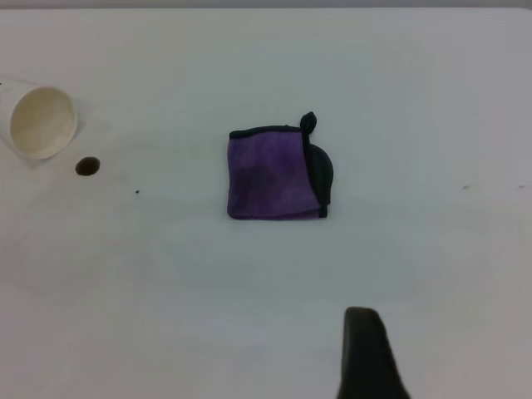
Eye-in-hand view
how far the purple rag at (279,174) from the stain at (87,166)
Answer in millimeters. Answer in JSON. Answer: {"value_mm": 231}
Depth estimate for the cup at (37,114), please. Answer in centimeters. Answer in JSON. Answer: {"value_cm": 61.4}
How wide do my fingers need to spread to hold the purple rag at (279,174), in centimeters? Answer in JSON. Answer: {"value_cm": 12.0}
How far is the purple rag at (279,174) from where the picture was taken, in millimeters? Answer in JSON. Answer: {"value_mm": 578}
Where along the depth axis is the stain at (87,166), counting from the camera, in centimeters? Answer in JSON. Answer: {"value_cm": 60.8}
